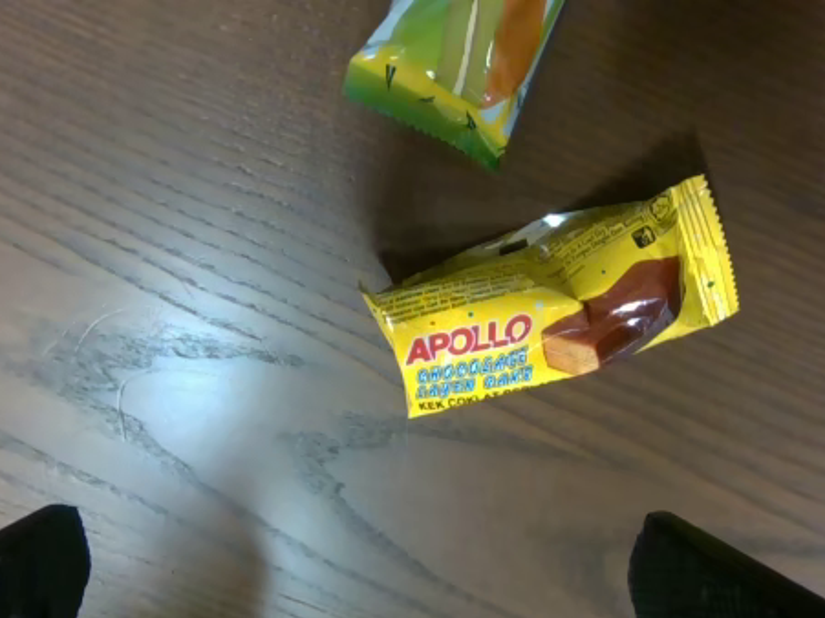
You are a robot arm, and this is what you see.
Operator: I'm curious how wide the yellow Apollo packet at pixel (551, 319) is.
Robot: From the image, the width of the yellow Apollo packet at pixel (551, 319) is estimated at 2 in.
Operator: Range to the green snack packet at pixel (460, 57)?
Robot: The estimated depth of the green snack packet at pixel (460, 57) from the camera is 6 in.
Operator: wondering how long the yellow Apollo packet at pixel (551, 319) is
Robot: The longest visible dimension of the yellow Apollo packet at pixel (551, 319) is 4 in.
